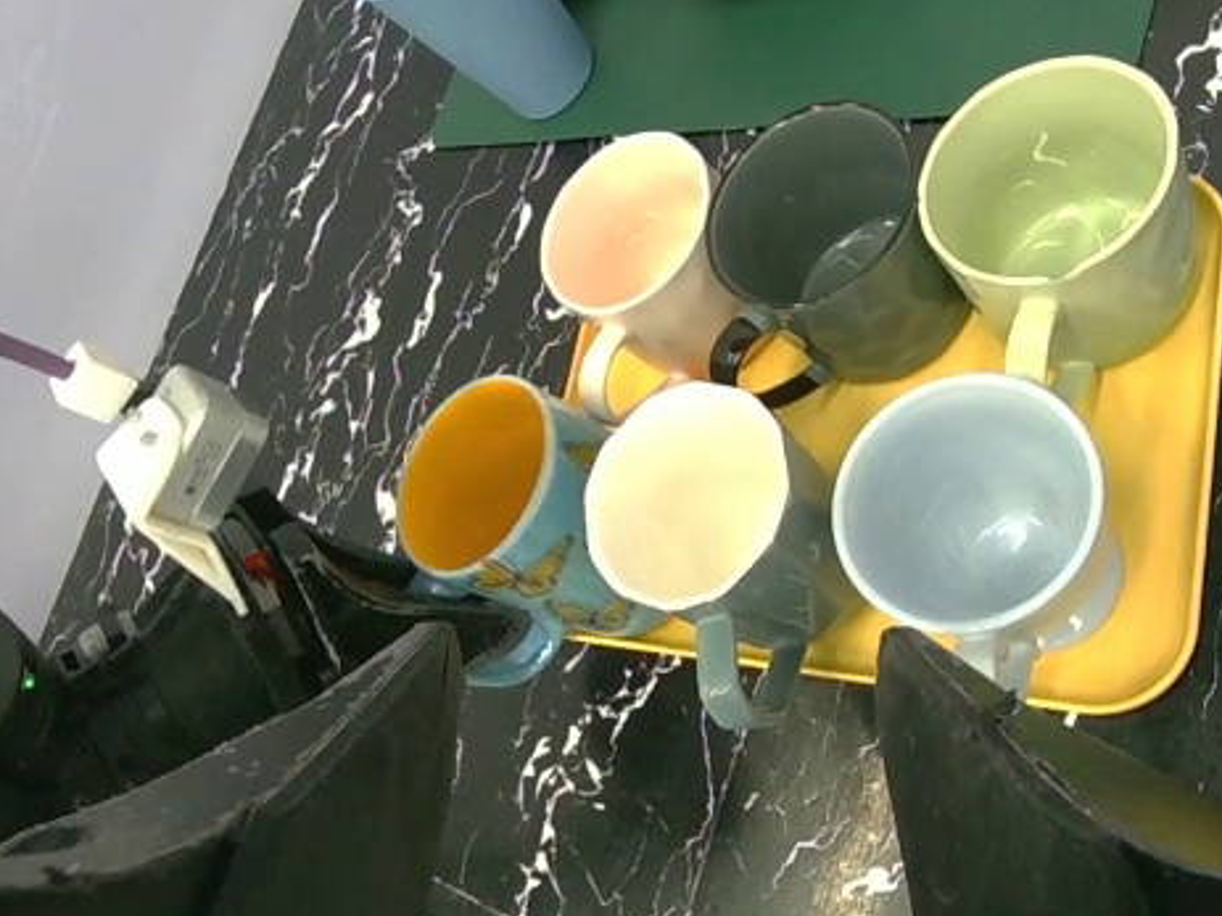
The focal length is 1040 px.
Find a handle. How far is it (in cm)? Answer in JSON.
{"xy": [724, 695], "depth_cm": 34.1}
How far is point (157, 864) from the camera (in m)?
0.068
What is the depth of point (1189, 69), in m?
0.432
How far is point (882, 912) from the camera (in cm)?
39.5
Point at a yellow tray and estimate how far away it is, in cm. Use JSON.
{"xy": [1157, 410], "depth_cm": 39.4}
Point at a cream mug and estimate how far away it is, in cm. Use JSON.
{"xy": [1057, 212], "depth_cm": 41.3}
